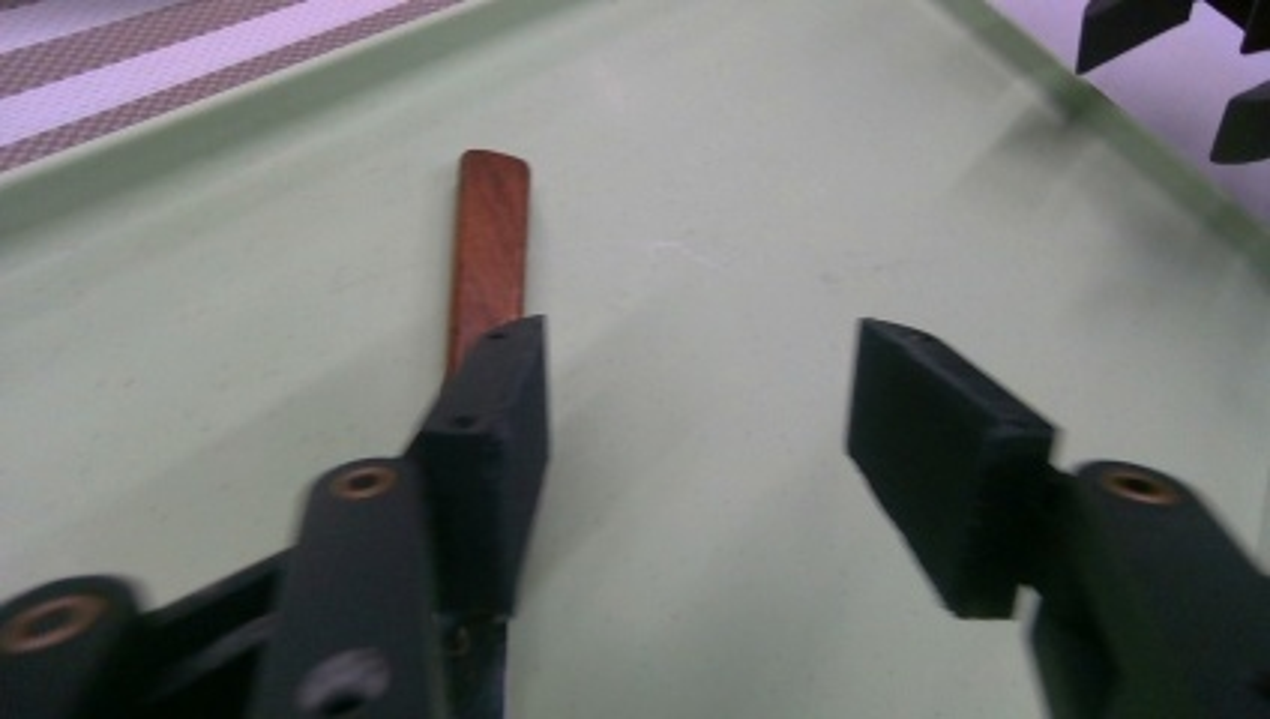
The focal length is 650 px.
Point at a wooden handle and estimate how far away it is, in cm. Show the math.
Position in the image: (495, 247)
Edge pixels: (455, 261), (526, 265)
Size in pixels = √((526 - 455)² + (265 - 261)²) = 71 px
Physical size ≈ 1.5 cm
Distance from the camera = focal length · physical size / size in pixels = 650 · 1.5 / 71 = 13.7 cm
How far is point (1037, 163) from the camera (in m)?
0.24
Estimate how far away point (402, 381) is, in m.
0.13
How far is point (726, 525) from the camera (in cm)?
13.8
